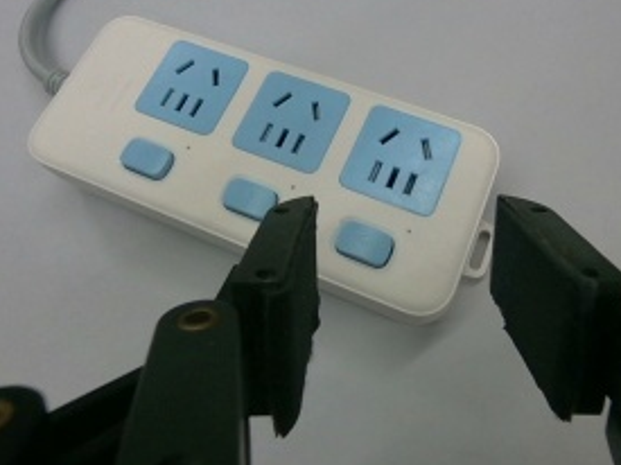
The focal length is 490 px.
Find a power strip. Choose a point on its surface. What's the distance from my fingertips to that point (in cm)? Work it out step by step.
Where the fingertips would meet: pixel (410, 229), depth: about 11.2 cm
Power strip: pixel (195, 127), depth: about 17.8 cm
Ahead = object depth - fingertip depth = 17.8 - 11.2 = 6.6 cm
Right of the fingertips: about -7.2 cm
Down from the fingertips: about -3.3 cm
Straight-line distance = sqrt(ahead^2 + right^2 + down^2) = sqrt(6.6^2 + (-7.2)^2 + (-3.3)^2) = 10.3 cm
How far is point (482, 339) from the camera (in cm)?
17.5
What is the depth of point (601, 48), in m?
0.22
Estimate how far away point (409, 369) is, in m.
0.17
